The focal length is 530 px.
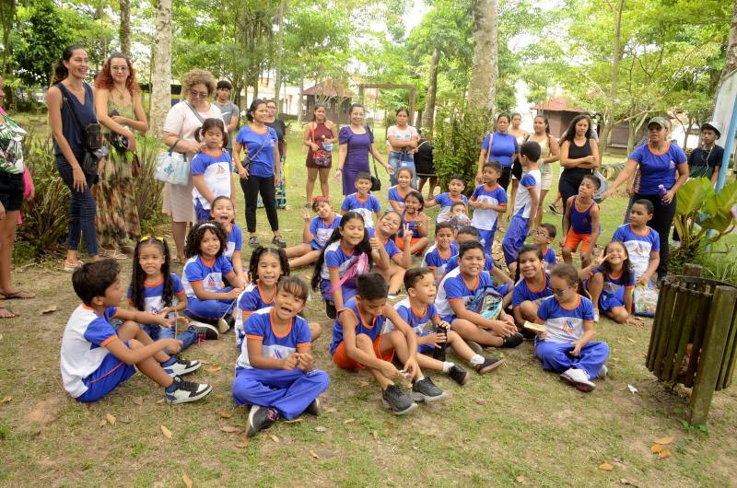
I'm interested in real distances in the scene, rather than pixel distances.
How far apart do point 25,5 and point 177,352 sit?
15023 mm

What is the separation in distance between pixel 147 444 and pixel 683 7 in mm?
12429

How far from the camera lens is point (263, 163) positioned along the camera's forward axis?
5.87 m

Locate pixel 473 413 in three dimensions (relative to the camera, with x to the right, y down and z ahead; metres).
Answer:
(0.66, 1.07, 3.30)

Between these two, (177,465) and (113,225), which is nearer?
(177,465)

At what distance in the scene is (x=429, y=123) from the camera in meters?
21.4

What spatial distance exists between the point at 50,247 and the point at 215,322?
223 cm

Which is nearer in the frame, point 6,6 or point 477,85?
point 6,6

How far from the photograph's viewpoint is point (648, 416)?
3422 mm

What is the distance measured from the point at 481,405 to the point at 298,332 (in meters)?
1.28

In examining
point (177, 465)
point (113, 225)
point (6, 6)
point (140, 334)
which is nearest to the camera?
point (177, 465)

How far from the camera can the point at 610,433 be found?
3197mm

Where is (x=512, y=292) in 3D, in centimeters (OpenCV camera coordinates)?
(125, 42, 457)

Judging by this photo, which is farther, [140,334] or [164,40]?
[164,40]

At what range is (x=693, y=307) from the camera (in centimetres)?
324

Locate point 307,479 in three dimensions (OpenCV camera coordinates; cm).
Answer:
(-30, 116, 259)

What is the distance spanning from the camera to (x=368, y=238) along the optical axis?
175 inches

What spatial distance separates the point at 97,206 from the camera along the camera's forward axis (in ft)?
17.8

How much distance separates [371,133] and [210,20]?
64.8 feet

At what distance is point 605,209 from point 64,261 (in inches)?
380

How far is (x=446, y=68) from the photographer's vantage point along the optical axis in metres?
24.2

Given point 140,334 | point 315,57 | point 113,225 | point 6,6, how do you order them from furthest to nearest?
point 315,57, point 6,6, point 113,225, point 140,334

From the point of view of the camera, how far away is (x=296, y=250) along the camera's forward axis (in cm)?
576
